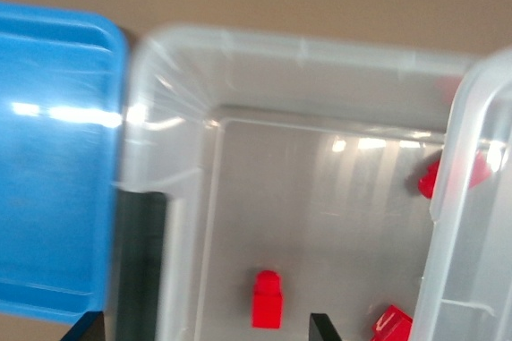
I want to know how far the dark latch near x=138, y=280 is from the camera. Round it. 22 cm
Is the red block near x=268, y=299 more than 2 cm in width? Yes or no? yes
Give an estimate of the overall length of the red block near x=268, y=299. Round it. 6 cm
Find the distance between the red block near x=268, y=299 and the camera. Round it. 36 cm
